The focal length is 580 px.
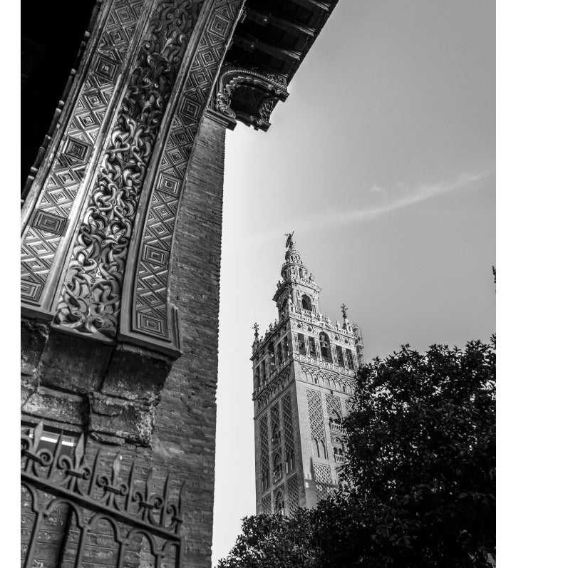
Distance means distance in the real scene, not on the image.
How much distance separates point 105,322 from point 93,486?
169 cm

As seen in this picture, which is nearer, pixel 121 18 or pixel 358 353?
pixel 121 18

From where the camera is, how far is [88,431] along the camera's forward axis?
3.59 m

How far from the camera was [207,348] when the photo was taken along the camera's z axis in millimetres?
4596

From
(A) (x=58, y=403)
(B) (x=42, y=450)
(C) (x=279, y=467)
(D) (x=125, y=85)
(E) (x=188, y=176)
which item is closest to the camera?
(B) (x=42, y=450)

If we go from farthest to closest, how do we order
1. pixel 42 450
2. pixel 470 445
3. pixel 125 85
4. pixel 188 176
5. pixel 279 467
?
pixel 279 467
pixel 470 445
pixel 188 176
pixel 125 85
pixel 42 450

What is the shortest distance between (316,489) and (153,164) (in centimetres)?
4713

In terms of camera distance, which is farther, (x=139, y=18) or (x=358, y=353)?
(x=358, y=353)

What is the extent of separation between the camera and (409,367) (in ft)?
41.6

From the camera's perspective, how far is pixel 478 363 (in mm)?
11784

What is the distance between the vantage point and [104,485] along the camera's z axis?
7.64 ft

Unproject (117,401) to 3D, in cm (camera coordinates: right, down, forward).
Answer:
(-109, 77, 376)

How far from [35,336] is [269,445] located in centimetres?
5539

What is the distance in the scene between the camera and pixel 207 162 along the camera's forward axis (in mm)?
6008

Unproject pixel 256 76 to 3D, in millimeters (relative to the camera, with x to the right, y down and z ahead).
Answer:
(-322, -2391, 6687)

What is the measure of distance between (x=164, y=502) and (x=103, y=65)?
150 inches

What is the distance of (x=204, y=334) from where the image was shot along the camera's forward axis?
4.67 metres

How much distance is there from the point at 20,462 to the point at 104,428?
1433 mm

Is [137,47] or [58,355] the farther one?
[137,47]

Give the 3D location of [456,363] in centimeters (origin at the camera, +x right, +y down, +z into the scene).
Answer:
(355, 165, 1211)

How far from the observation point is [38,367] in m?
3.59

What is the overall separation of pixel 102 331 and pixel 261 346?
5921cm

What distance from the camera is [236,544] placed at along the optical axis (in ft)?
64.2
